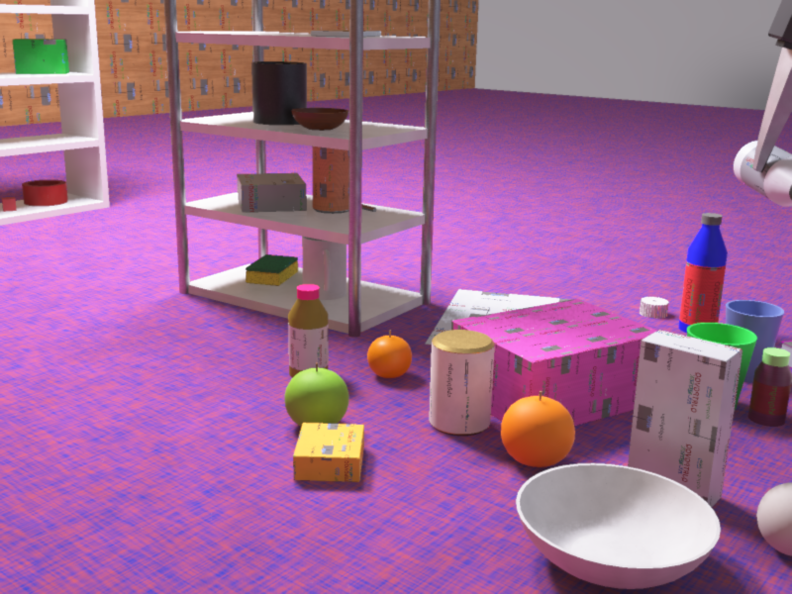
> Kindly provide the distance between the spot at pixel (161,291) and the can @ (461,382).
approx. 0.7 m
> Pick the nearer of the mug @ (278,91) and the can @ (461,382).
the can
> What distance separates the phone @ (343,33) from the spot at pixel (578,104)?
approx. 4.3 m
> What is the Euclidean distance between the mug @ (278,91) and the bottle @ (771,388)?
approx. 0.9 m
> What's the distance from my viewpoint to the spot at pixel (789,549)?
approx. 0.8 m
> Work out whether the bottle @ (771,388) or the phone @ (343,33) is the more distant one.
the phone
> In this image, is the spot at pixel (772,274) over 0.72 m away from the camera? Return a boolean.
true
